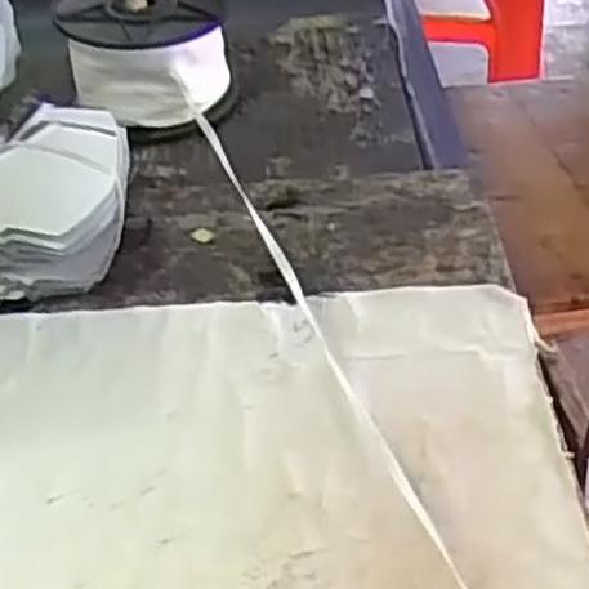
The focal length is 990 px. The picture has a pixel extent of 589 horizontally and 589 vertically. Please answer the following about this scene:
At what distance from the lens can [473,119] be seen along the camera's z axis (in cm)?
98.7

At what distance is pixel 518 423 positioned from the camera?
1.226 feet

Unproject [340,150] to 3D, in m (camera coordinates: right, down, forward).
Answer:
(0.025, -0.076, 0.530)

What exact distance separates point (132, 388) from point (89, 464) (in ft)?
0.133

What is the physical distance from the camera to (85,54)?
52.1 centimetres

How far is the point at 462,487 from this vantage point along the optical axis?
353 mm

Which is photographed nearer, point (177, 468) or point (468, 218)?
point (177, 468)

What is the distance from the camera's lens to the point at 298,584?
0.325m

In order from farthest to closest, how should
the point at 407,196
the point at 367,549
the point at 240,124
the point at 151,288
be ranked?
the point at 240,124 > the point at 407,196 > the point at 151,288 > the point at 367,549

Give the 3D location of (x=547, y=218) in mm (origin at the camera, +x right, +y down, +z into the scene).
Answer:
(220, -66, 869)

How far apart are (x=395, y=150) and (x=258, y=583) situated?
0.271 meters

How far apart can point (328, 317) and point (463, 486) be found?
104 millimetres

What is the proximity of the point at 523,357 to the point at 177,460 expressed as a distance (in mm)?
147

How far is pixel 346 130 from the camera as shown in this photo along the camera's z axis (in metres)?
0.547

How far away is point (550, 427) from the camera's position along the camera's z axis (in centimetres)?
37.4

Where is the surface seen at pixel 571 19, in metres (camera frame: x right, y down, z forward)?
(0.630, -0.622, 2.304)

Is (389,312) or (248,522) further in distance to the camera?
(389,312)

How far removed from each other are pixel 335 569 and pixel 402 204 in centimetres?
21.2

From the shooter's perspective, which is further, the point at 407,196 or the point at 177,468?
the point at 407,196

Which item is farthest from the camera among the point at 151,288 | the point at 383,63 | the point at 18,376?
the point at 383,63

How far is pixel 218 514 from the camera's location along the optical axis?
345 millimetres

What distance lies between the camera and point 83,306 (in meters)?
0.433

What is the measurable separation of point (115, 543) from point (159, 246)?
0.549 feet
